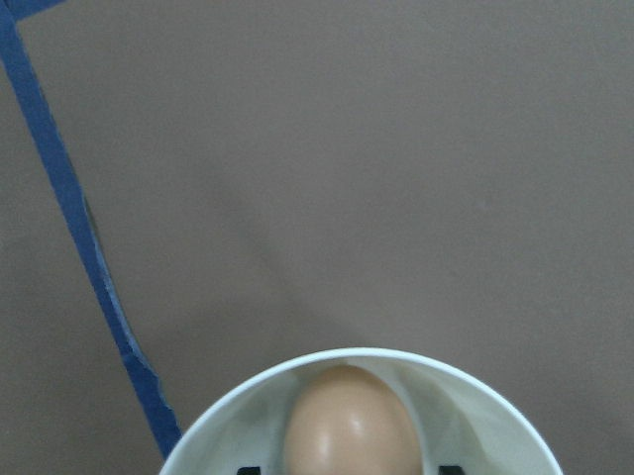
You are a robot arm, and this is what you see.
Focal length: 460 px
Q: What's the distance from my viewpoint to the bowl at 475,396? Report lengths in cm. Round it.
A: 14
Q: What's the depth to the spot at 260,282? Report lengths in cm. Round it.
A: 17
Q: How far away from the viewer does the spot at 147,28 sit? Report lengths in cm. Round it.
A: 17
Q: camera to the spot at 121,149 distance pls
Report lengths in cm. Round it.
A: 17
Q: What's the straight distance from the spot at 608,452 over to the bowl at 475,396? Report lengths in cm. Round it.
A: 8
